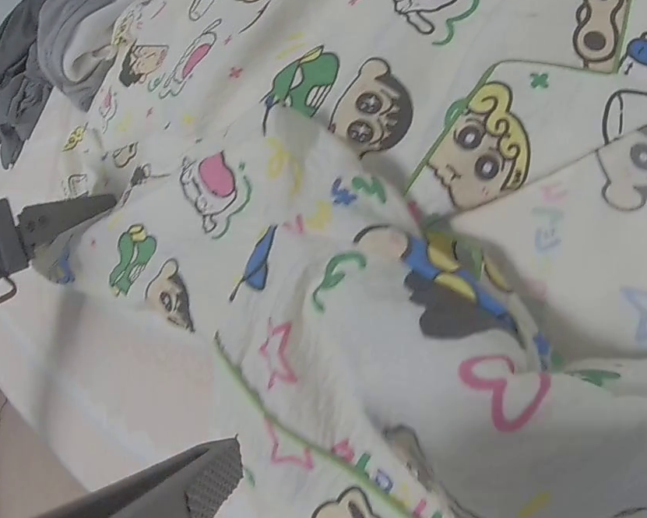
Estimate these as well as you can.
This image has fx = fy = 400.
Relative to the camera, is the point at 145,89 nearer than the point at 145,312? Return a boolean.
false

Estimate the camera's range to the point at 644,241. (Unit: cm)
10.0cm.

Which sits in front relative to the camera, the point at 536,105 or the point at 332,67?
The point at 536,105, it seems.

i need the depth for the point at 340,103
(Unit: cm)
The camera is 17.6cm from the point at 340,103.

